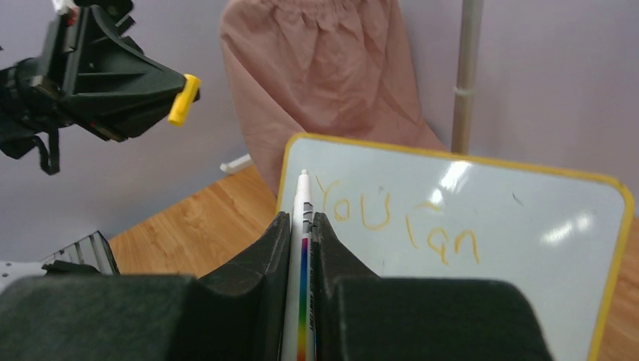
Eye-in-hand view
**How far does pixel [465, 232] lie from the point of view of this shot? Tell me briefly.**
32.1 cm, roughly.

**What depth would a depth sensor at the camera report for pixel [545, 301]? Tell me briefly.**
Around 28.6 cm.

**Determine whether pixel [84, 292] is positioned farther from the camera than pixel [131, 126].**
nope

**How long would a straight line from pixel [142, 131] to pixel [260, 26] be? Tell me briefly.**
Looks like 25.7 cm.

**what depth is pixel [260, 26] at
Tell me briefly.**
Around 45.0 cm.

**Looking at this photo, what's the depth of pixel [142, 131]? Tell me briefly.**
Pixel [142, 131] sits about 27.2 cm away.

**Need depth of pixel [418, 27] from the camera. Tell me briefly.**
69.3 cm or so.

